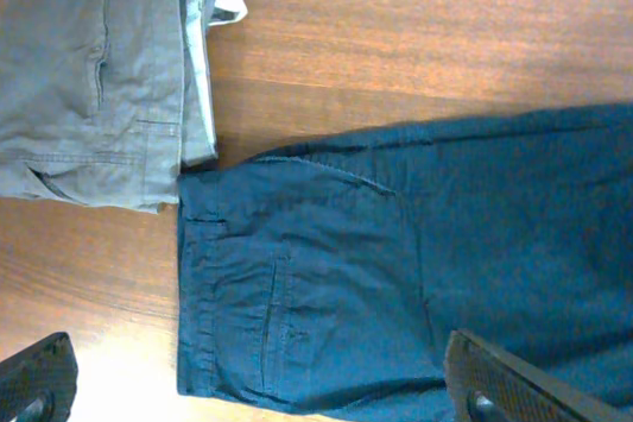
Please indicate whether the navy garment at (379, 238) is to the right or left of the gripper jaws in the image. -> right
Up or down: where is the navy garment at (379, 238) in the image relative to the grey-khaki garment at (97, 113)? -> down
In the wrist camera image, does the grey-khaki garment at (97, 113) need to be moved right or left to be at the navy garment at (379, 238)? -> right
